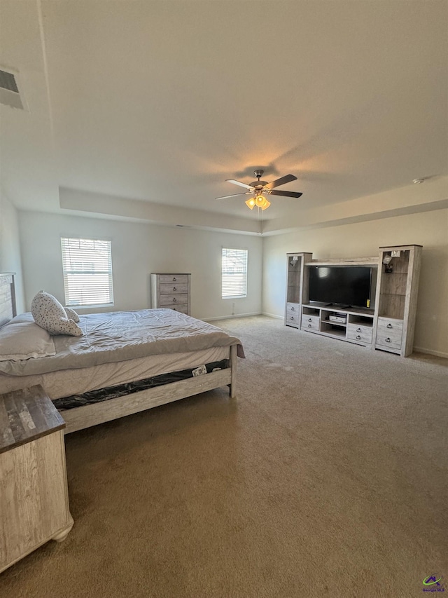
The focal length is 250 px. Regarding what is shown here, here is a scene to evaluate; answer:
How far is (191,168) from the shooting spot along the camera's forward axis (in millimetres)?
3086

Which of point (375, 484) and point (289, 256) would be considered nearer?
point (375, 484)

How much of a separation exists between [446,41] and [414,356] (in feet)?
12.8

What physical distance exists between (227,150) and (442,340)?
4317 millimetres

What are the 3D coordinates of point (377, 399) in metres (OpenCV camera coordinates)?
(1.65, 1.08, 2.65)

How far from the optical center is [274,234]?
6.57 metres

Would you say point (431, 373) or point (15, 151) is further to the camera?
point (431, 373)

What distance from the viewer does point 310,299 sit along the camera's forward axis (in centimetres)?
546

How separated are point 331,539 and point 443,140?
3336mm

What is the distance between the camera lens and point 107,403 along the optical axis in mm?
2012

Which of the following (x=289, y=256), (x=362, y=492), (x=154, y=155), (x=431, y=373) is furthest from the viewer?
(x=289, y=256)

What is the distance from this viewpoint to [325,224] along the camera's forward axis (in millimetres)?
5172

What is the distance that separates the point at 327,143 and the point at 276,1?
4.90 ft

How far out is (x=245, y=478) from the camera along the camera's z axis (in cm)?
164

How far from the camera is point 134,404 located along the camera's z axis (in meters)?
2.13

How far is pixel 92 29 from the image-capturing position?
1312 millimetres

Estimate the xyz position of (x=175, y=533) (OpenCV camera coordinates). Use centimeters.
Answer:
(-26, 123, 130)

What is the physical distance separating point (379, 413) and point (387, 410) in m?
0.13

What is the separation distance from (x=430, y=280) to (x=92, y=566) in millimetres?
5136

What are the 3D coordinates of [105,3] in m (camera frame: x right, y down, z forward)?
(-0.57, -1.42, 1.19)

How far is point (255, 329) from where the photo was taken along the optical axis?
18.3 feet

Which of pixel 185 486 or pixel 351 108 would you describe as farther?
pixel 351 108

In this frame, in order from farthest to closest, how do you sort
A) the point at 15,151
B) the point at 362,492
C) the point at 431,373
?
the point at 431,373, the point at 15,151, the point at 362,492
